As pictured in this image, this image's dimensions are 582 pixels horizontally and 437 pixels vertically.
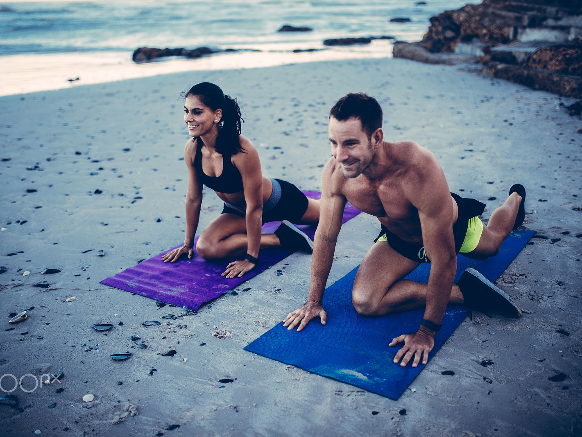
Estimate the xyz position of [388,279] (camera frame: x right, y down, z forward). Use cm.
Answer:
(72, 45, 306)

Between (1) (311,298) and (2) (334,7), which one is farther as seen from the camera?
(2) (334,7)

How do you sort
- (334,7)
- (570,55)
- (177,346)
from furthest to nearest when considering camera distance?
1. (334,7)
2. (570,55)
3. (177,346)

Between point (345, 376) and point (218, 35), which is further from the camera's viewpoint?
point (218, 35)

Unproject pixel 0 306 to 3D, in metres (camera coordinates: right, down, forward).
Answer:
(-2.35, 0.71, 3.32)

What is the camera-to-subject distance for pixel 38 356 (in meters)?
2.78

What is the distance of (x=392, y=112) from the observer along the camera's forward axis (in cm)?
852

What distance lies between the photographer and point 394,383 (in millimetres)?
2436

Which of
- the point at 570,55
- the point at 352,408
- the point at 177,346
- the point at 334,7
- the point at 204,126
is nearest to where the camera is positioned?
the point at 352,408

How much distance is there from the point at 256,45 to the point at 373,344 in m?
21.0

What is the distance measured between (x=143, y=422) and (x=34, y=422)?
617 millimetres

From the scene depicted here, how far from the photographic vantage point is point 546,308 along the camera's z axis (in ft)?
9.99

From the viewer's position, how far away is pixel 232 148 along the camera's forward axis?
142 inches

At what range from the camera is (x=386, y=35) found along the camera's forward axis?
24.6 metres

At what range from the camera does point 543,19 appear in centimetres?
1106

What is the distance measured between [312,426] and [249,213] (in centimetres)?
195

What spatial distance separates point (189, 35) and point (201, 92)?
2637 centimetres

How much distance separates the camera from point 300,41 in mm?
22851

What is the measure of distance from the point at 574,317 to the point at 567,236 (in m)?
1.35

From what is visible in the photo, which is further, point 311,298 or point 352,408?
point 311,298

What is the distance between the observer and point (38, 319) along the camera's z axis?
10.4ft

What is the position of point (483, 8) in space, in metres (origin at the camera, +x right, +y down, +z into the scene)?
(6.62, -7.21, 14.30)

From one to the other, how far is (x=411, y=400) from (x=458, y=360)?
0.49 m
